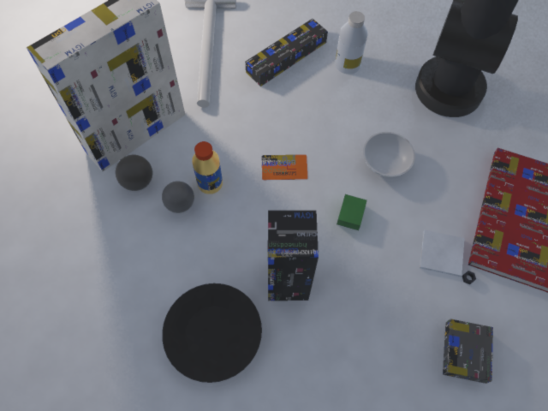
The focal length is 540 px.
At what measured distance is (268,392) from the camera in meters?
0.843

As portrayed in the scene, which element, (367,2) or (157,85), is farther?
(367,2)

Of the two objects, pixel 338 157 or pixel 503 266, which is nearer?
pixel 503 266

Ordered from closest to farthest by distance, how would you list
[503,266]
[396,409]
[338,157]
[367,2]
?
[396,409], [503,266], [338,157], [367,2]

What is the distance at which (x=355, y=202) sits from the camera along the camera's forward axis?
38.07 inches

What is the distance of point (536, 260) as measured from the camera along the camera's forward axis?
0.925m

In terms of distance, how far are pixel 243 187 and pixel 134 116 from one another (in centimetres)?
23.2

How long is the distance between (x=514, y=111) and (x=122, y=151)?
775 mm

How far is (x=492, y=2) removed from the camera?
851 mm

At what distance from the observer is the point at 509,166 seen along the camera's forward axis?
1009mm

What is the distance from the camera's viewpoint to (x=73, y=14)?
1.190 meters

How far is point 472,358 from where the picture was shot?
2.767 feet

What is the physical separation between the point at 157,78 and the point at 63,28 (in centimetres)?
18.3

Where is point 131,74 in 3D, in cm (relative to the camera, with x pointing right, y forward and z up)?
(-23.1, 88.4, 21.3)

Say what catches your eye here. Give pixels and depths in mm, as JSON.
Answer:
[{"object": "box", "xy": [291, 253], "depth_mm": 728}, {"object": "ball", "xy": [134, 172], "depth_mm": 945}, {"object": "bottle", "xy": [351, 44], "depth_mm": 1047}, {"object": "block", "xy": [352, 212], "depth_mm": 958}]

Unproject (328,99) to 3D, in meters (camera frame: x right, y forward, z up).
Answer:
(0.110, 1.095, 0.214)

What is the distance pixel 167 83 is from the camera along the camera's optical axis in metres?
0.966

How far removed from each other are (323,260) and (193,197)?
0.830 feet
